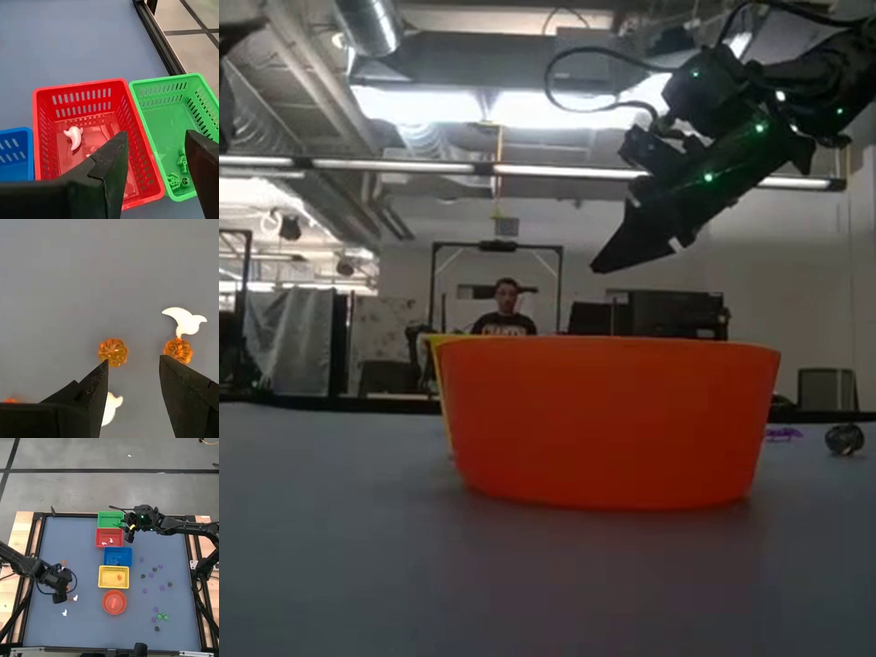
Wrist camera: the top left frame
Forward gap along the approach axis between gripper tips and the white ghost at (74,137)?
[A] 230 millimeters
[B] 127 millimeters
B
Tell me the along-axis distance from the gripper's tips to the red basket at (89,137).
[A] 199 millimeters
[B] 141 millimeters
B
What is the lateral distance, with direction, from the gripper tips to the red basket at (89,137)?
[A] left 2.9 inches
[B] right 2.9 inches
A
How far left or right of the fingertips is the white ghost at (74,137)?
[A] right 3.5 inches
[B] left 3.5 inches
B
